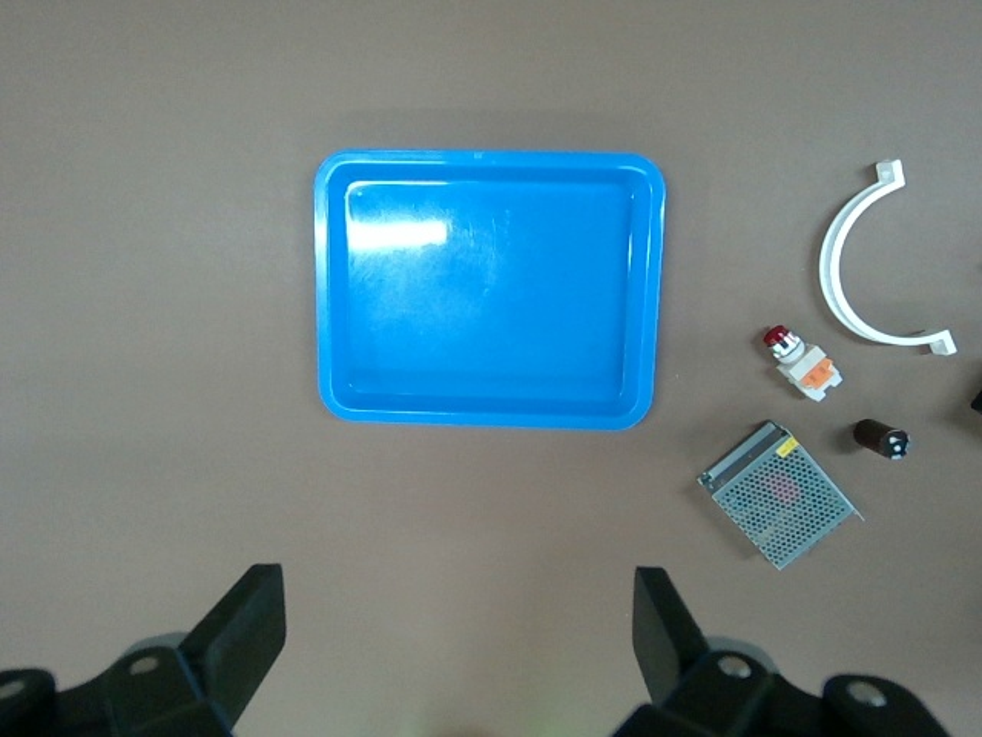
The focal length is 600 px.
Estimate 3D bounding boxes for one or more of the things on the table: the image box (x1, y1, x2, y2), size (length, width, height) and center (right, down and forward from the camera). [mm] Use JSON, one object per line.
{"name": "white curved plastic part", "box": [819, 160, 957, 356], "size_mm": [195, 98, 23], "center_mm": [372, -91, 575]}
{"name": "black cylindrical part", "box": [853, 419, 910, 459], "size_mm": [31, 28, 51], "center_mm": [387, 68, 586]}
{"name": "metal power supply", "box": [698, 421, 859, 570], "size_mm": [123, 98, 39], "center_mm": [290, 127, 605]}
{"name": "blue plastic tray", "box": [315, 150, 664, 430], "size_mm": [331, 261, 29], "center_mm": [-4, -75, 590]}

